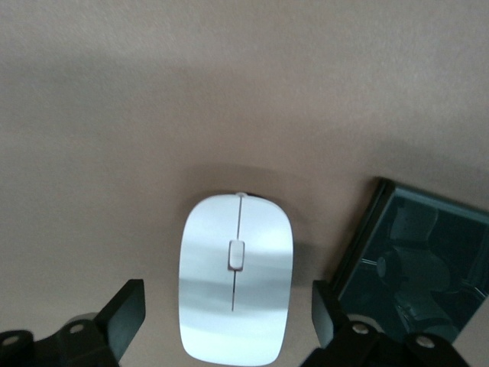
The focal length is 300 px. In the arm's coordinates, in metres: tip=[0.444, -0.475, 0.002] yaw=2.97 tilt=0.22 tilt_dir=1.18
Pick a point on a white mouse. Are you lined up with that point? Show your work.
White mouse: at (236, 280)
Spot straight below the gripper: (228, 298)
Error right in the image ≈ 0.006 m
Error up in the image ≈ 0.023 m
Image right, in the arm's axes = (cos(yaw), sin(yaw)) = (cos(2.97), sin(2.97)) = (-0.985, 0.171)
Image up, in the arm's axes = (-sin(yaw), cos(yaw)) = (-0.171, -0.985)
Move = error right × image right + error up × image up = 0.006 × (-0.985, 0.171) + 0.023 × (-0.171, -0.985) = (-0.010, -0.022) m
New position = tip + move = (0.444, -0.475) + (-0.010, -0.022) = (0.434, -0.497) m
Length of the move = √((-0.010)² + (-0.022)²) = 0.024 m
Lined up (within 0.02 m)? 0.024 ≥ 0.02, so no
